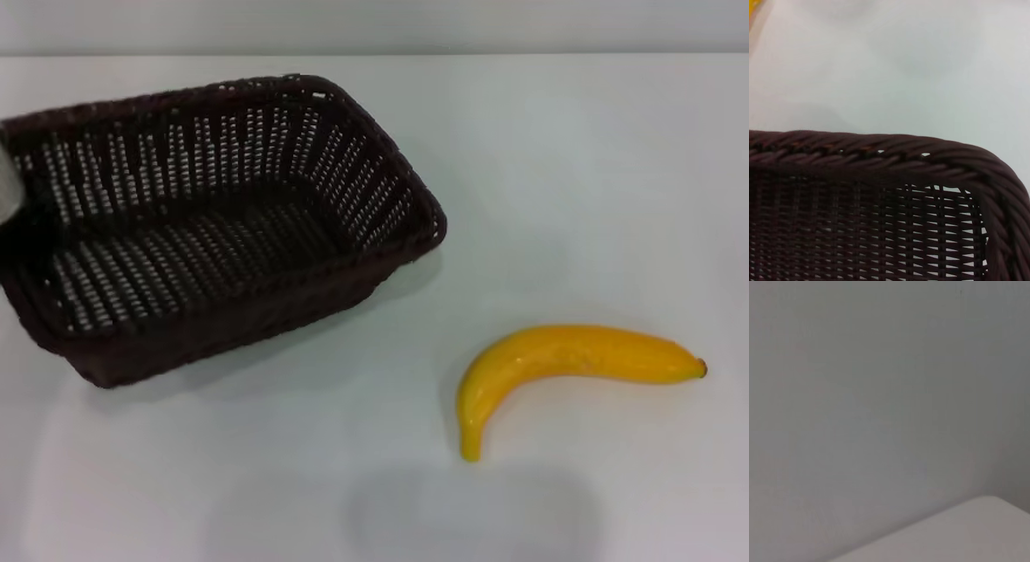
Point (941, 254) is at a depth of twenty-three centimetres.
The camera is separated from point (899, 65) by thirty centimetres.
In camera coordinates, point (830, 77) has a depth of thirty-one centimetres.
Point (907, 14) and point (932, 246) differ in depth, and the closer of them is point (932, 246).
